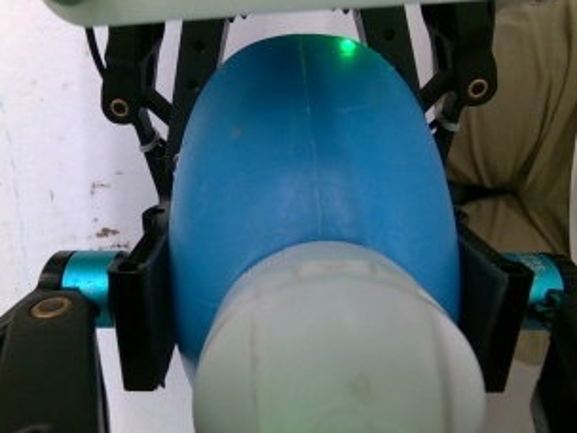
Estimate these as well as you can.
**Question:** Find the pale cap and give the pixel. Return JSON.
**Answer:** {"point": [336, 354]}

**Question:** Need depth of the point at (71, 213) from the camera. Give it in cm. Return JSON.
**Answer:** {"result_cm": 28.7}

